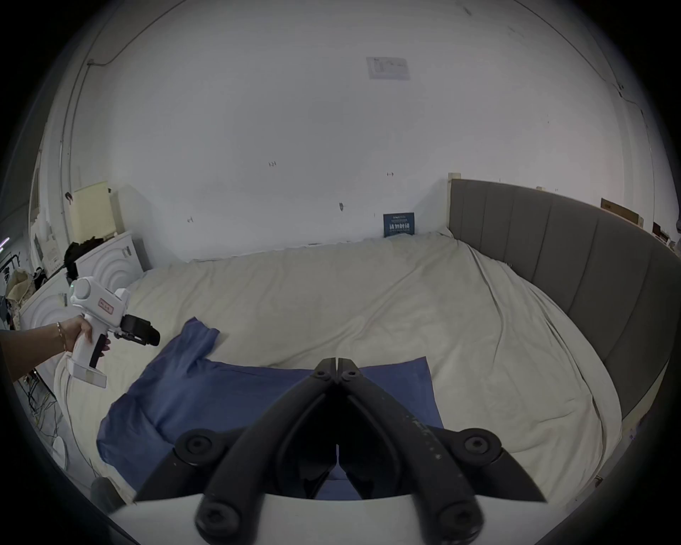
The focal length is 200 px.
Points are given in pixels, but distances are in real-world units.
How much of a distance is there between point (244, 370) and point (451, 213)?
107.5 cm

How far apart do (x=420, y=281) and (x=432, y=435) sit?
1.843 feet

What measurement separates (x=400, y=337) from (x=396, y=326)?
3.3 centimetres

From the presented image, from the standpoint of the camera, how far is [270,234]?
1.096 metres

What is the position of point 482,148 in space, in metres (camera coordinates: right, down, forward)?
(0.834, -0.735, 0.838)

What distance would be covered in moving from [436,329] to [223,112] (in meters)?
1.397

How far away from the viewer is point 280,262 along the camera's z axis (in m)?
0.850

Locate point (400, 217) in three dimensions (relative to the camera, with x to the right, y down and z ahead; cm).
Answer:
(33.0, -30.8, 105.2)

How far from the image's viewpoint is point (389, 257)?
76.7 cm

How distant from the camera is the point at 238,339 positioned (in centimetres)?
42.7

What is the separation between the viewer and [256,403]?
0.913 feet

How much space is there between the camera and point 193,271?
2.868 feet

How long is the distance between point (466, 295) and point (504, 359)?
21.7 centimetres

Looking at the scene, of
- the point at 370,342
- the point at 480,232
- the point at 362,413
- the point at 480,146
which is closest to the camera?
the point at 362,413

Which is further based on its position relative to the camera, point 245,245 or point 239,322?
point 245,245

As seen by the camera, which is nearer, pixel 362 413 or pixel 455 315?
pixel 362 413

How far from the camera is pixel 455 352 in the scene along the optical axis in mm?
329

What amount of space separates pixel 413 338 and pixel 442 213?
91.6cm

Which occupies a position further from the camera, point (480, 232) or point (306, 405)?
point (480, 232)

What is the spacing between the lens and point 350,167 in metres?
0.942

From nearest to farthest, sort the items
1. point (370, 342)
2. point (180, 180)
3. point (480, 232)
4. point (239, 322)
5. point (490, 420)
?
point (490, 420) → point (370, 342) → point (239, 322) → point (480, 232) → point (180, 180)

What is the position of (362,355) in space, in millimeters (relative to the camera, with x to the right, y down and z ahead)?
(42, 158, 365)

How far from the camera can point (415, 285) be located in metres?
0.548
